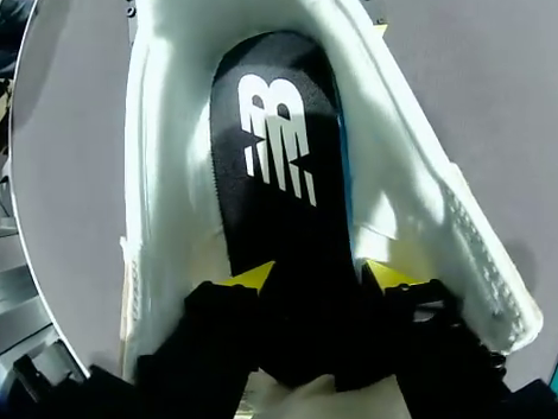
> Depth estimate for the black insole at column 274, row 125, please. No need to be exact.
10cm.
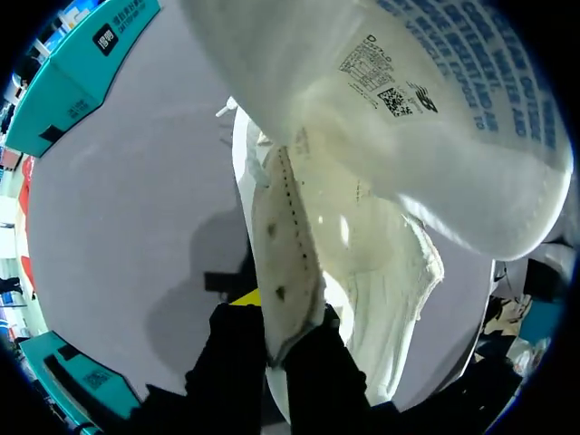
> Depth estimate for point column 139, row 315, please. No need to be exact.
14cm.
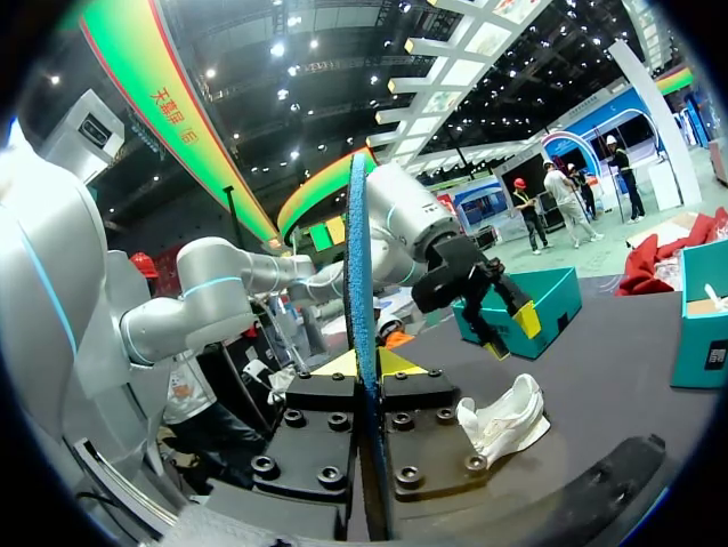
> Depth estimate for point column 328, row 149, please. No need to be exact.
698cm.
